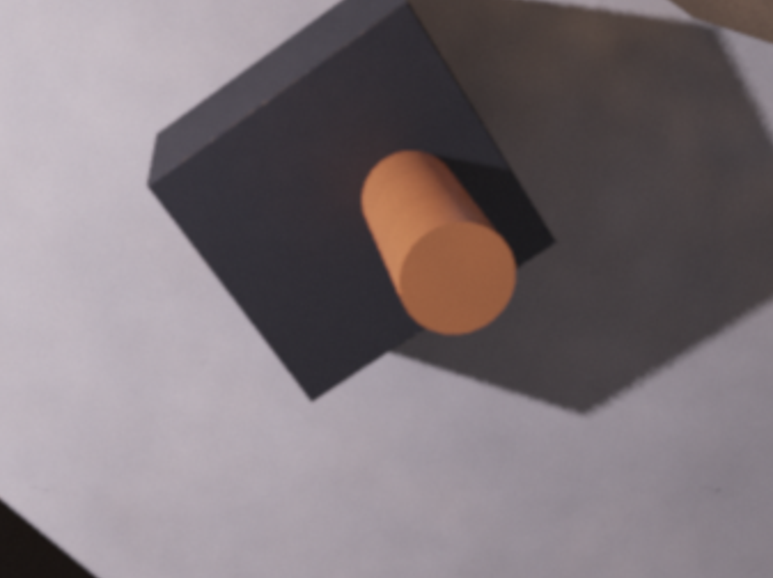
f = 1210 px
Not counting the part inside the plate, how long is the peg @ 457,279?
6.3 centimetres
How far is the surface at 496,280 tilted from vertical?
90 deg
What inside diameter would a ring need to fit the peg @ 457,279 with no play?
2.4 centimetres
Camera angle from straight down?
20 deg
